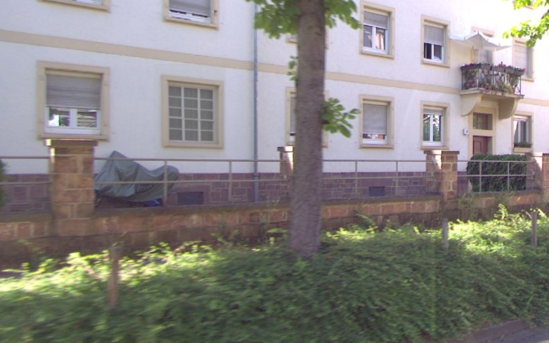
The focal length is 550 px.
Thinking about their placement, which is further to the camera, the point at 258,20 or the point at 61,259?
the point at 61,259

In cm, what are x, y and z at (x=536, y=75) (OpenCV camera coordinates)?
(1126, -400, 2195)

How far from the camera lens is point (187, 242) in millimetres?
8575

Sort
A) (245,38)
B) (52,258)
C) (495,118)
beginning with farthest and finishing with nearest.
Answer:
(495,118) → (245,38) → (52,258)

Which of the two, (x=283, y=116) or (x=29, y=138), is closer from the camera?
(x=29, y=138)

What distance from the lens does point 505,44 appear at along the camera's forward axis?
19.2 meters

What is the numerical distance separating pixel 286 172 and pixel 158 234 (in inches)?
95.8

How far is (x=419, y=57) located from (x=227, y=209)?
12.3 m

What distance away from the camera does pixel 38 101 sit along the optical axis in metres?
13.3

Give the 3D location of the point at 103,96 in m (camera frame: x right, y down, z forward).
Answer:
(-4.02, -1.74, 13.95)

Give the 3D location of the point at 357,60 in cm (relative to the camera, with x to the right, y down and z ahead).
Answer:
(270, -348, 1745)

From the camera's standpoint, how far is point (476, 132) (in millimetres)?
20160

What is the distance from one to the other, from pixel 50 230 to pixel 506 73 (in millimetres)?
18504

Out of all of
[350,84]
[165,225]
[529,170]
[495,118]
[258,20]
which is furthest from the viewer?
[495,118]

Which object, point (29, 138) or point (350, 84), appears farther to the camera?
point (350, 84)

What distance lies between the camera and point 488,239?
6.25 meters

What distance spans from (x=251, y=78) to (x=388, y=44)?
5411mm

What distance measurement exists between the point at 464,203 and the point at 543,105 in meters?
13.6

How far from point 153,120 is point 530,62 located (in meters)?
16.1

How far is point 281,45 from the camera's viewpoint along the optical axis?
53.0ft

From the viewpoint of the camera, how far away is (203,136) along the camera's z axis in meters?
15.3

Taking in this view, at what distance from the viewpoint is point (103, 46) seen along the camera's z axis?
45.7 feet

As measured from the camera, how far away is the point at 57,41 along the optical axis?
13.5m
